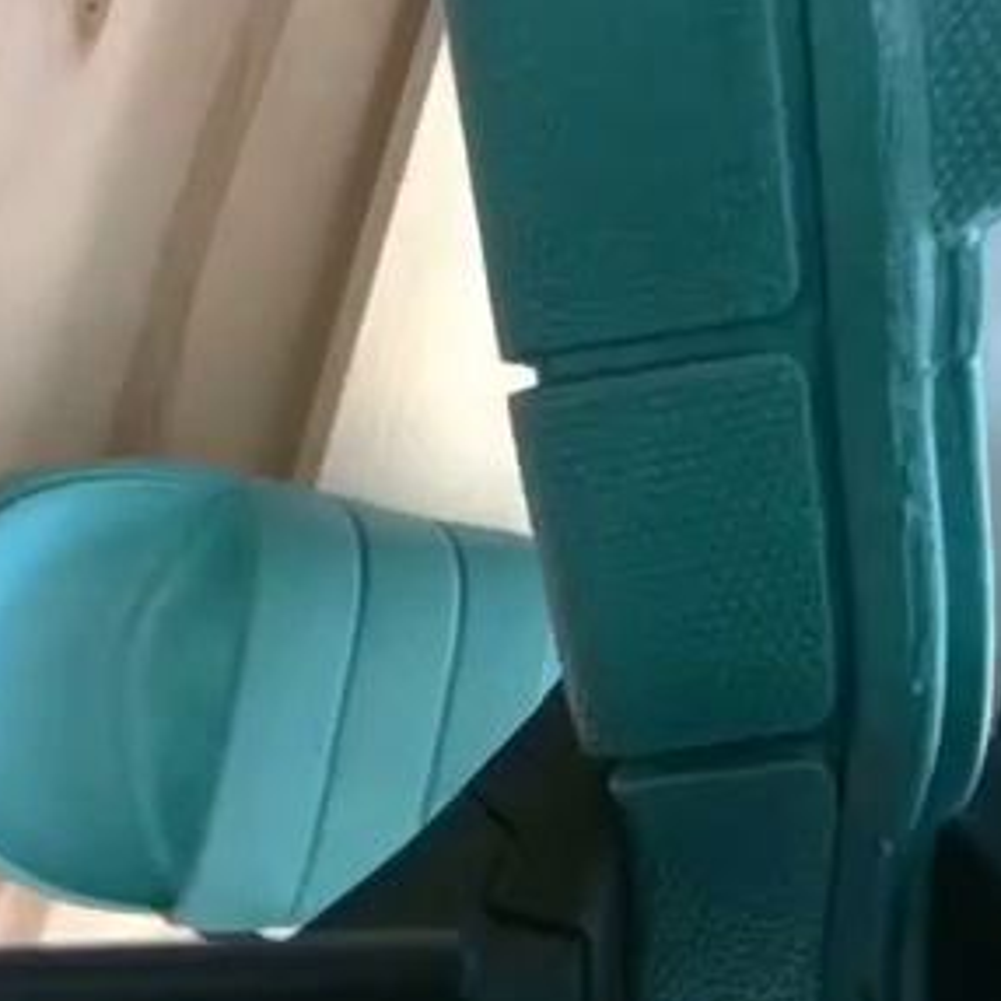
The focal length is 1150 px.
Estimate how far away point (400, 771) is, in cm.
25.1
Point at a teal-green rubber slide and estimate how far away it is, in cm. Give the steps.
Position in the image: (222, 663)
Opposite edges: (165, 910), (260, 483)
Span in the image = sqrt((260 - 165)**2 + (910 - 483)**2) = 437 px
Physical span ~ 9.1 cm
Depth = focal length * physical span / span in the image = 1150 * 9.1 / 437 = 23.9 cm
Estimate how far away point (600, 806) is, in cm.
7.4
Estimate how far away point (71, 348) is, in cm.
29.0
